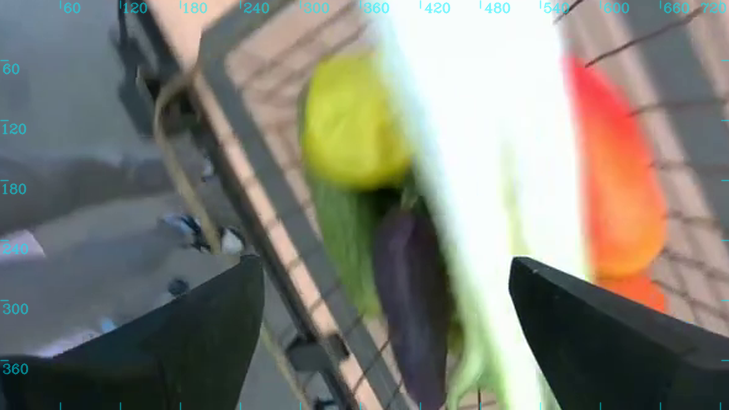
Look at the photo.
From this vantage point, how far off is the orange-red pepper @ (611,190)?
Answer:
About 16.8 cm from the camera.
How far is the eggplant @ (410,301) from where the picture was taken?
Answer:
About 19.3 cm.
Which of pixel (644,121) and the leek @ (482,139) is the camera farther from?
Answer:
Pixel (644,121) is further.
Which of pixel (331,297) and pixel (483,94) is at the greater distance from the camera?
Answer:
I'd go with pixel (331,297).
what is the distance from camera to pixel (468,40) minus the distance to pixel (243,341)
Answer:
Roughly 2.8 cm.
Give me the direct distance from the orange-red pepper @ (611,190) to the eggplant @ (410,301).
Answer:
10.0 cm
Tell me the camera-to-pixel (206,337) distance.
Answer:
It's 7.1 cm away.
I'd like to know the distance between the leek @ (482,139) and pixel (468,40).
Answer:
3.0 cm or so.
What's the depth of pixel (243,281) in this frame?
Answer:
Roughly 8.8 cm.
